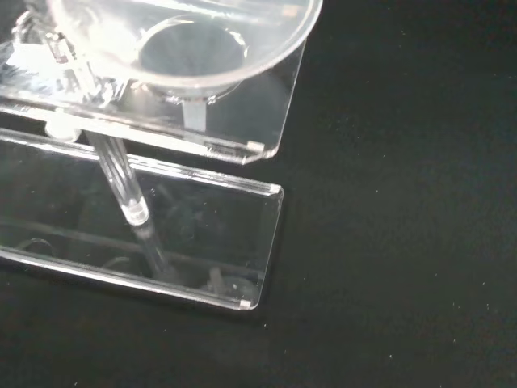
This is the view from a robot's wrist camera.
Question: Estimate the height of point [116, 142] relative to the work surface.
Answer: 3.7 inches

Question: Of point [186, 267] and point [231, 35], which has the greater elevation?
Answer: point [231, 35]

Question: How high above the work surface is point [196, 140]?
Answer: 6.9 inches

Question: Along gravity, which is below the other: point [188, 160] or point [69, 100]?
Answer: point [188, 160]

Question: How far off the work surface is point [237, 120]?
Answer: 7.0 inches

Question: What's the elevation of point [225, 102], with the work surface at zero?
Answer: 7.0 inches

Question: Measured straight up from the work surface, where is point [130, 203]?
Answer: 1.3 inches

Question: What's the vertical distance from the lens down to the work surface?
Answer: 12.9 inches

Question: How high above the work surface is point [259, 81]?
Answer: 7.1 inches

